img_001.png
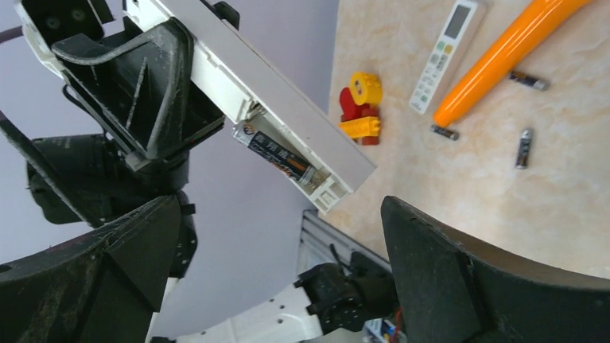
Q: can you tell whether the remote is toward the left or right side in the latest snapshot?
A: Right.
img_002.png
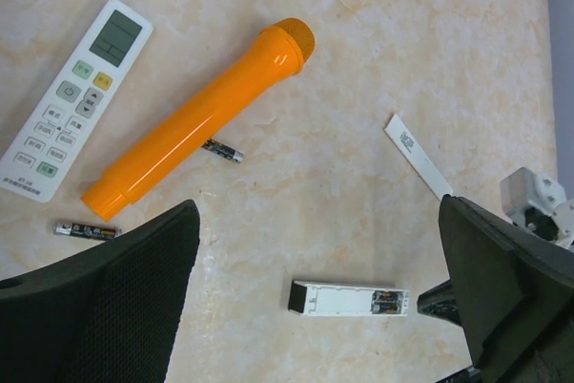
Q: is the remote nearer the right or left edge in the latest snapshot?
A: Left.
